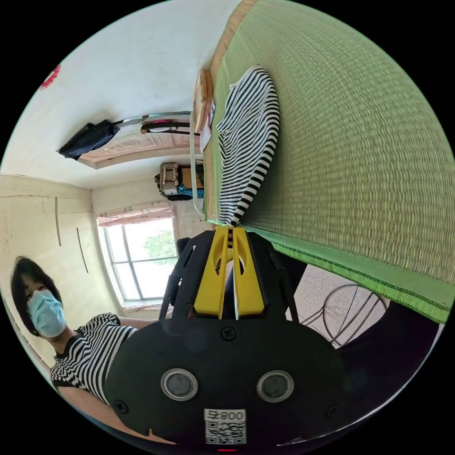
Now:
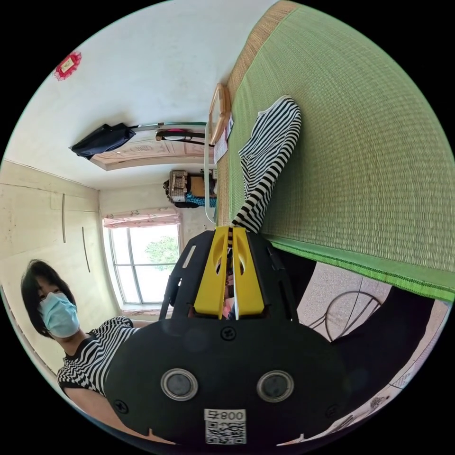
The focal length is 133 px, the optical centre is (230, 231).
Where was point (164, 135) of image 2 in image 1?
[149, 127]
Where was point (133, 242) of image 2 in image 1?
[129, 239]
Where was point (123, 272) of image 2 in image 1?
[122, 269]
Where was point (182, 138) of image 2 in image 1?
[168, 128]
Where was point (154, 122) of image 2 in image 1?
[138, 116]
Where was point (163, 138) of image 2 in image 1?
[148, 130]
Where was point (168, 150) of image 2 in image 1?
[156, 143]
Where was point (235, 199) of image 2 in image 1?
[219, 186]
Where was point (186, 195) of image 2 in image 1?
[177, 188]
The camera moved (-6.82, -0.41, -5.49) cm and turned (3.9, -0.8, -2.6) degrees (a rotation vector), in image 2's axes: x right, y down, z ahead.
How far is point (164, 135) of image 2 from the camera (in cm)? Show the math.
Match in image 1: (149, 127)
Lens distortion: too large to triangulate
Depth ~ 116.5 cm
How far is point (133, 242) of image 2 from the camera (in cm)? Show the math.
Match in image 1: (129, 239)
Lens distortion: too large to triangulate
Depth ~ 327.1 cm
